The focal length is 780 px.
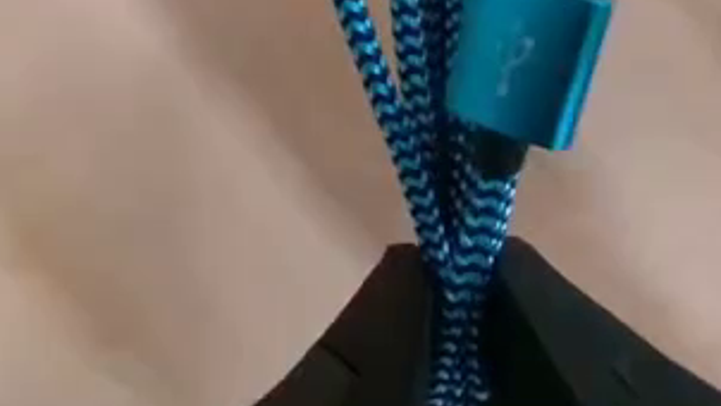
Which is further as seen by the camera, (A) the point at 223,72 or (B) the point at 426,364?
(A) the point at 223,72

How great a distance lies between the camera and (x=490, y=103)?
0.277 ft

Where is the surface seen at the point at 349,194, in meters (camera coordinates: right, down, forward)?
(-0.002, -0.002, 0.155)

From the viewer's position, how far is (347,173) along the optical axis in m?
0.15

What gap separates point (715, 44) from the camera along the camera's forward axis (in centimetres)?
14.1

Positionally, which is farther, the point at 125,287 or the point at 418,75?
the point at 125,287

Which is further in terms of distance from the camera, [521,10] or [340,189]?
[340,189]

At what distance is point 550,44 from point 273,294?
98 millimetres

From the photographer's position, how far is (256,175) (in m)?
0.16

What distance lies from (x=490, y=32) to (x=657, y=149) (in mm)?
79

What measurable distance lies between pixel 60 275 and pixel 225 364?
0.129ft

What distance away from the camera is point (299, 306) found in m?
0.16

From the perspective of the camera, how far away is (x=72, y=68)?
0.15 m

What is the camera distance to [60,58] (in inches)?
5.95

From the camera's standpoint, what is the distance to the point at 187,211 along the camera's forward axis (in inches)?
6.27

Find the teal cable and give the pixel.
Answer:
[438,65]

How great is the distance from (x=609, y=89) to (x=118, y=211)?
0.10 m

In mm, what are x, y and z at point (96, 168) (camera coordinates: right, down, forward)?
(-53, -7, 158)
